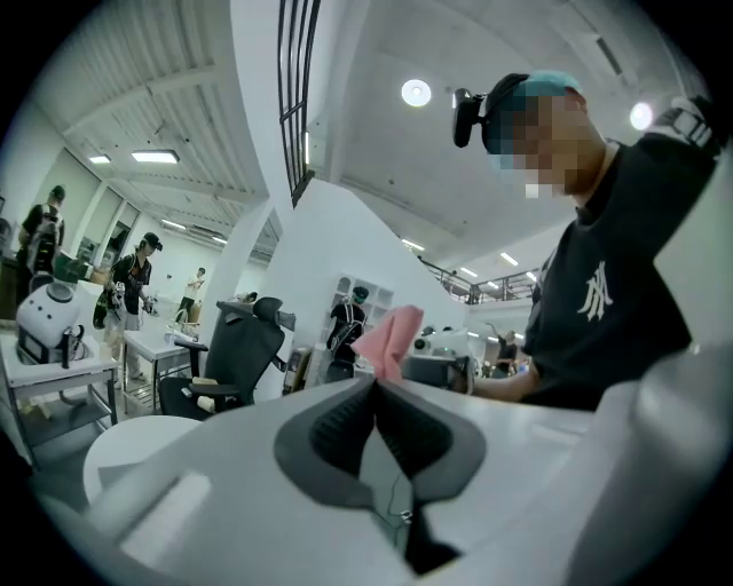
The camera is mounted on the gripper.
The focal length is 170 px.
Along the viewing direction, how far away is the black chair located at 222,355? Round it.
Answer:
1.1 m
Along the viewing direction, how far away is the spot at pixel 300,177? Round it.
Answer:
3.0 m
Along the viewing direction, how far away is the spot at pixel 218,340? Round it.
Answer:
1.2 m
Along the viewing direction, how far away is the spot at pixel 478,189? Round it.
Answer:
4.1 m
